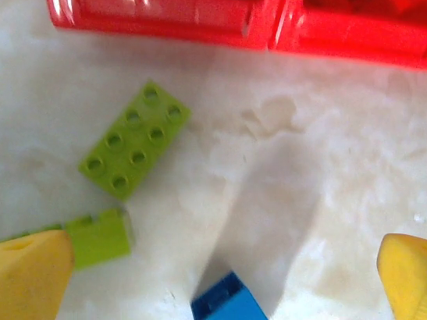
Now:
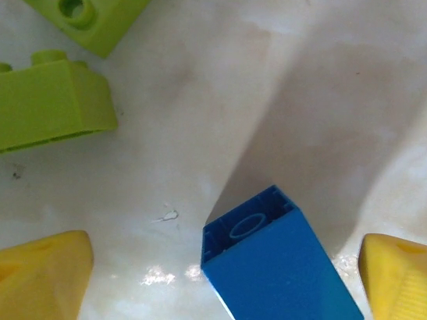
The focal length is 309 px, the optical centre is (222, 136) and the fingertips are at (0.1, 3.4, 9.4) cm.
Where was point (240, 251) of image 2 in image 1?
[215, 317]
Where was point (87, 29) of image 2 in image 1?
[126, 193]
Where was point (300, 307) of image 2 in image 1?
out of view
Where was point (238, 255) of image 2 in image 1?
[215, 319]
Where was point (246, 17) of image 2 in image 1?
[210, 171]
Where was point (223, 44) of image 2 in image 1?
[198, 188]
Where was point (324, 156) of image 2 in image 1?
[260, 250]
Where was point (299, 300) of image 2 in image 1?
out of view
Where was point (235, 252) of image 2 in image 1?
[212, 318]
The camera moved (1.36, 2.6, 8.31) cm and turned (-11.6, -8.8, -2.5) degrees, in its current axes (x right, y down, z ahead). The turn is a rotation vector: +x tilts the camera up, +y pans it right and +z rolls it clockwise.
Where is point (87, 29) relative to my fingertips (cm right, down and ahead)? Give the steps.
In image 1: (126, 193)
Lens distortion: small
Without the rotation = (126, 193) rotated by (11.6, 8.8, 2.5) degrees = (176, 126)
Disparity in y = 126 - 29 = 97 px
Pixels from centre = 126 - 136 = -10 px
Depth = (focal length · move down - pixels from centre · move ahead) / disparity = (309 · 2.6 - (-10) · 8.31) / 97 = (803.4 - (-83.1)) / 97 = 886.5 / 97 = 9.1 cm
Right of the camera = (x - centre x) · depth / focal length = (87 - 222) · 9.1 / 309 = -4.0 cm
Down from the camera = (y - centre y) · depth / focal length = (29 - 136) · 9.1 / 309 = -3.2 cm
Offset = (right, down, depth) - fingertips = (-4.0, -3.2, 9.1) - (0.1, 3.4, 9.4) = (-4.1, -6.6, -0.3) cm
Between the fingers? no
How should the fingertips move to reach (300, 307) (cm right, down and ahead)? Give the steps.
In image 1: out of view, so can't triangulate
Depth by eye ≈ 8.5 cm
Right of the camera = (x - centre x) · depth / focal length = (300 - 222) · 8.5 / 309 = 2.1 cm
Down from the camera = (y - centre y) · depth / focal length = (307 - 136) · 8.5 / 309 = 4.7 cm
Offset = (right, down, depth) - fingertips = (2.1, 4.7, 8.5) - (0.1, 3.4, 9.4) = (2.0, 1.3, -0.9) cm
Between the fingers? maybe
